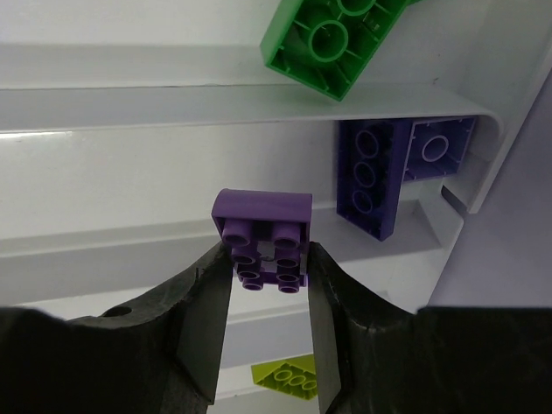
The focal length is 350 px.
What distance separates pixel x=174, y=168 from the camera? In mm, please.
158
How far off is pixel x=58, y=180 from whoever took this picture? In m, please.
0.150
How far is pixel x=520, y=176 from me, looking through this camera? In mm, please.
143
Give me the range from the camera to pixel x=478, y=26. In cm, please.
14.9
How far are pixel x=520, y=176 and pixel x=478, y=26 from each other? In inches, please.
2.7
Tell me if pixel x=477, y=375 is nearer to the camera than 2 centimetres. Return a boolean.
false
